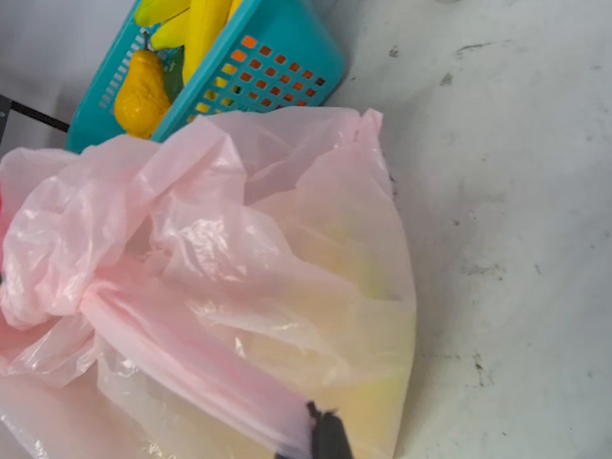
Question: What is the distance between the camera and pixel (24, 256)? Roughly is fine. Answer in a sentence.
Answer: From the viewpoint of this photo, pixel (24, 256) is 13 centimetres away.

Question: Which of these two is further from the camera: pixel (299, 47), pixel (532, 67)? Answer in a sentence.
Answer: From the camera's viewpoint, the farther of pixel (299, 47) and pixel (532, 67) is pixel (299, 47).

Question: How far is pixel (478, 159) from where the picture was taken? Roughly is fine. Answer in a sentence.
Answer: Seen from the camera, pixel (478, 159) lies at a depth of 23 centimetres.

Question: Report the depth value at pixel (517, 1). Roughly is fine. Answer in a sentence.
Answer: Pixel (517, 1) lies at roughly 23 centimetres from the camera.

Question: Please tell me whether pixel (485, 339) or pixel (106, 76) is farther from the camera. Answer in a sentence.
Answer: Of pixel (485, 339) and pixel (106, 76), the camera is farther from pixel (106, 76).

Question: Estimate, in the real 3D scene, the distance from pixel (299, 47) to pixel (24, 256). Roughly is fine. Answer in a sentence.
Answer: Pixel (299, 47) and pixel (24, 256) sit about 20 centimetres from each other.

